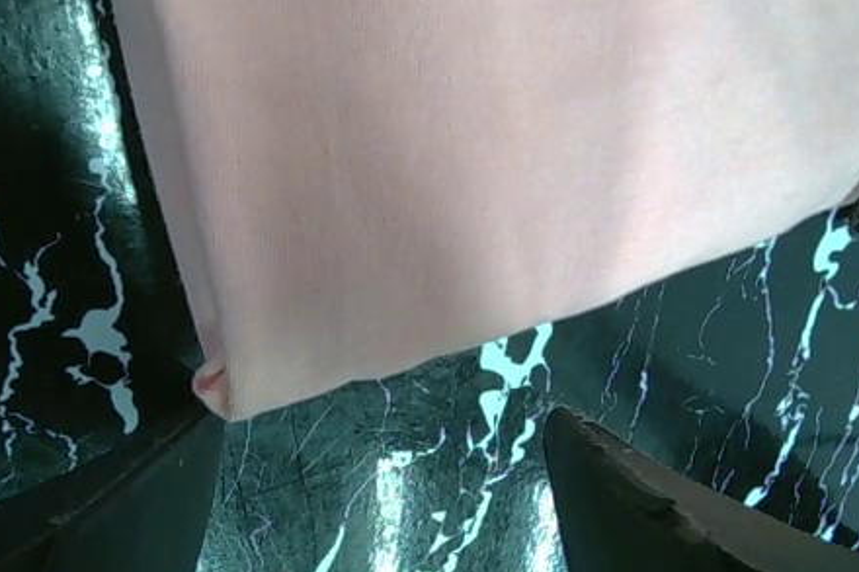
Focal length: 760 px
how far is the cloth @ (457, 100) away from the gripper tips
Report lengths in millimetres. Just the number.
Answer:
64
